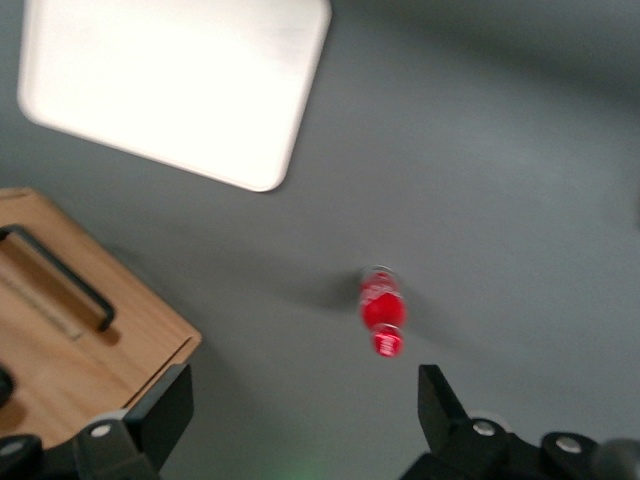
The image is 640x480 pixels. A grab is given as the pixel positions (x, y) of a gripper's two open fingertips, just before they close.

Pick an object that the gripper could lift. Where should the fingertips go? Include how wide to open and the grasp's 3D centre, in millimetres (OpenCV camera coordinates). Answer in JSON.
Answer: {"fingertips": [[361, 328], [408, 322]], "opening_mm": 50, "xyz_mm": [64, 92, 413]}

